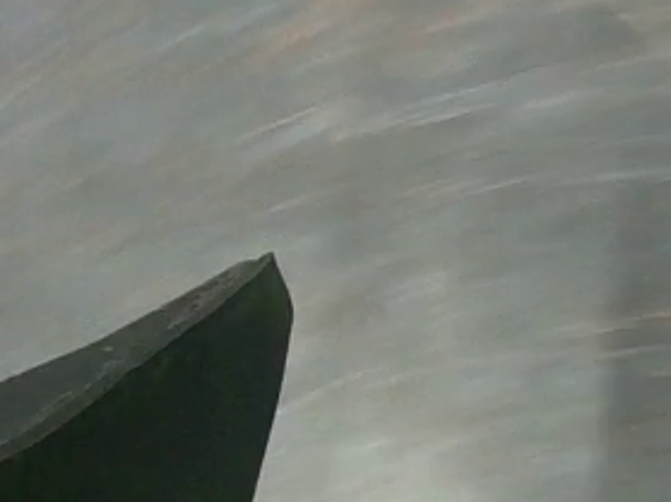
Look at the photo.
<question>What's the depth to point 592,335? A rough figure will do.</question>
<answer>Approximately 23 cm.</answer>
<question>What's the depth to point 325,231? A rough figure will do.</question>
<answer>Approximately 26 cm.</answer>
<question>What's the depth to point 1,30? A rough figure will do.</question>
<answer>Approximately 31 cm.</answer>
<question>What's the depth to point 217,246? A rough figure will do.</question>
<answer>Approximately 27 cm.</answer>
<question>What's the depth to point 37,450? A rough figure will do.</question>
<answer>Approximately 9 cm.</answer>
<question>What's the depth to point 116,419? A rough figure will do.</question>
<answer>Approximately 11 cm.</answer>
